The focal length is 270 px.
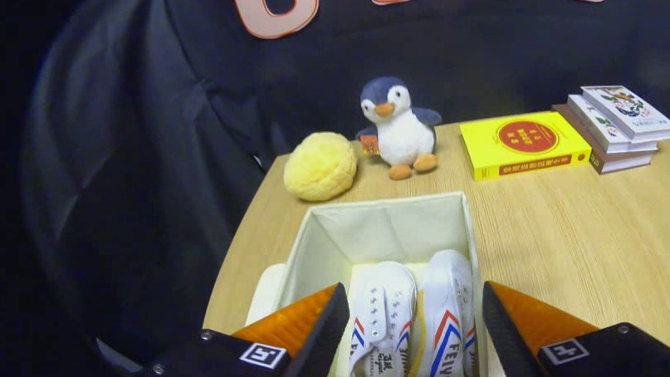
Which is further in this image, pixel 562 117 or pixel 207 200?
pixel 207 200

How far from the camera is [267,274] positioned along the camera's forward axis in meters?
0.493

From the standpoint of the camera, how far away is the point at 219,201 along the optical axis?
0.950m

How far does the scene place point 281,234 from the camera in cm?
56.8

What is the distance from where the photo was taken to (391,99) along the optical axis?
0.477 metres

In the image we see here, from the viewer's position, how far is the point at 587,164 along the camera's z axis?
0.376 meters

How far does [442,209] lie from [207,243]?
0.936m

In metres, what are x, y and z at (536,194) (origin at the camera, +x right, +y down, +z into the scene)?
(0.354, 0.016, 0.388)

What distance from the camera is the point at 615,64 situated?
1.230 ft

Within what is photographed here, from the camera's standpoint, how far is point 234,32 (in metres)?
0.715

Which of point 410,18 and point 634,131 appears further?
point 410,18

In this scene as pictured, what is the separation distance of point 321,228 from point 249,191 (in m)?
0.757

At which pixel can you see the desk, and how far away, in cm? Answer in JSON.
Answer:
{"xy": [603, 244], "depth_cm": 25.9}

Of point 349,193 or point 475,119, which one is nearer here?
point 349,193

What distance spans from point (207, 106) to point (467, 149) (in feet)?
2.850

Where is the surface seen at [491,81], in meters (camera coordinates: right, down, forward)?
(0.409, -0.343, 0.602)

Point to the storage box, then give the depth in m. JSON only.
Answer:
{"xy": [337, 234], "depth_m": 0.353}

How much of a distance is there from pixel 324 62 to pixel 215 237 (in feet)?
2.580

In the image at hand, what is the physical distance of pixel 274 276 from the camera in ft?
1.581
